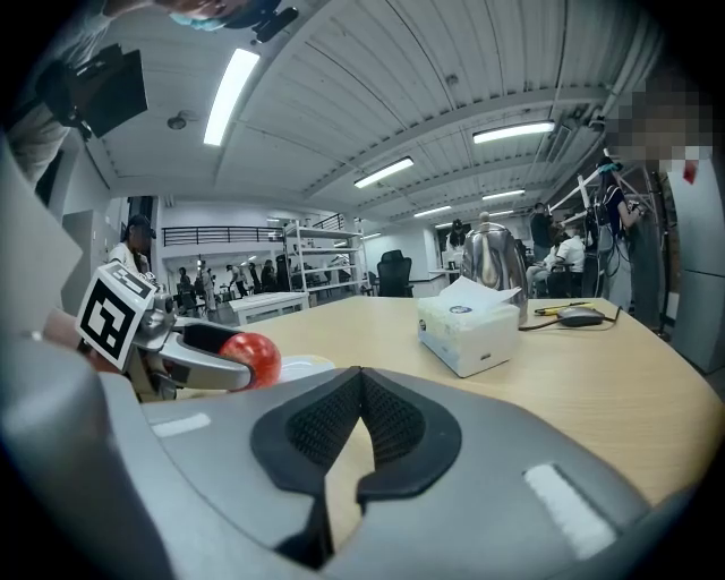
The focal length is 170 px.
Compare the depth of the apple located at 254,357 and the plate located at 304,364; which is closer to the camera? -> The apple
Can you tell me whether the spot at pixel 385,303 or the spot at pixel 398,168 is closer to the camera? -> The spot at pixel 385,303
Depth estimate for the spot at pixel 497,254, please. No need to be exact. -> 11 inches
